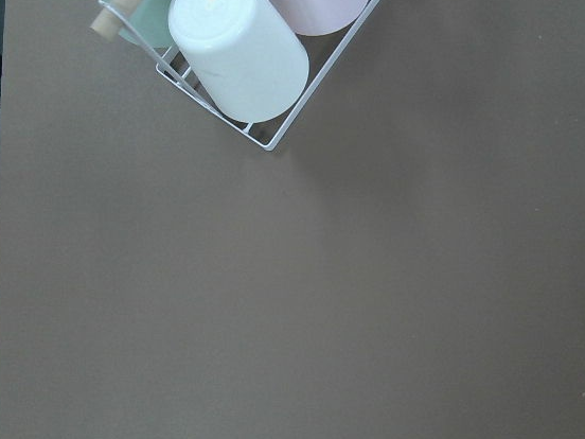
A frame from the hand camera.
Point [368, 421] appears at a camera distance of 16 inches.
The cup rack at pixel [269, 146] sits 17 inches from the camera.
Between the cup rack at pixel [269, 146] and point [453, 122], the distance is 6 inches.
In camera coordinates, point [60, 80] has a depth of 19 inches.
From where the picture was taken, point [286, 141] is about 17 inches away.
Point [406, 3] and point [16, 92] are 15 inches apart.
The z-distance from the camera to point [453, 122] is 16 inches.
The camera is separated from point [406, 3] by 17 inches.
